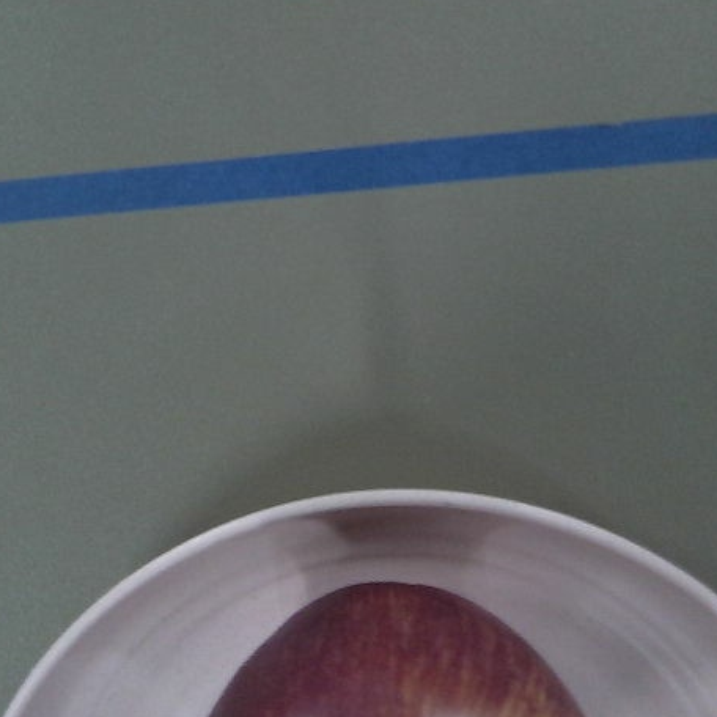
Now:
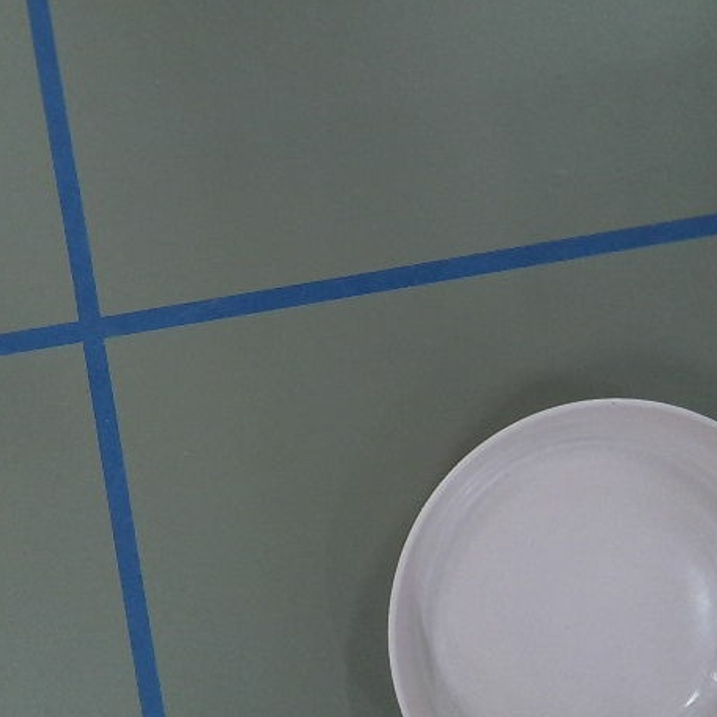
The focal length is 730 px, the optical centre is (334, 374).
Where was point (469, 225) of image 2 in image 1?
[232, 97]
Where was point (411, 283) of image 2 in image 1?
[110, 206]
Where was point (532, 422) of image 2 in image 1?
[273, 520]
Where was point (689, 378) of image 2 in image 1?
[643, 446]
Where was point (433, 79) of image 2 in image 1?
out of view
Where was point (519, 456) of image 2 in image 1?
[261, 575]
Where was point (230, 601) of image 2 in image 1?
out of view
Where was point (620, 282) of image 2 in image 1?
[526, 238]
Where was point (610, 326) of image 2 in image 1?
[495, 326]
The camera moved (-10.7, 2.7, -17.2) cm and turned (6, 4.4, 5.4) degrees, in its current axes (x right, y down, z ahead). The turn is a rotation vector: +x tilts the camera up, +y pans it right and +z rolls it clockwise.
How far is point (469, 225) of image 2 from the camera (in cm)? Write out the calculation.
In image 1: (232, 97)
Lens distortion: small
Without the rotation = (232, 97) rotated by (-6, -4.4, -5.4) degrees = (157, 191)
Shift in x = 157 - 469 = -312 px
Pixels from centre = 157 - 334 = -177 px
Depth = (focal length * move right - pixels from centre * move ahead) / shift = (730 * (-10.7) - (-177) * (-17.2)) / (-312) = (-7811 - 3044.4) / (-312) = -10855.4 / (-312) = 34.8 cm
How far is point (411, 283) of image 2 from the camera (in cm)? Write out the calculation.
In image 1: (110, 206)
Lens distortion: small
Without the rotation = (110, 206) rotated by (-6, -4.4, -5.4) degrees = (40, 306)
Shift in x = 40 - 411 = -371 px
Pixels from centre = 40 - 334 = -294 px
Depth = (focal length * move right - pixels from centre * move ahead) / shift = (730 * (-10.7) - (-294) * (-17.2)) / (-371) = (-7811 - 5056.8) / (-371) = -12867.8 / (-371) = 34.7 cm
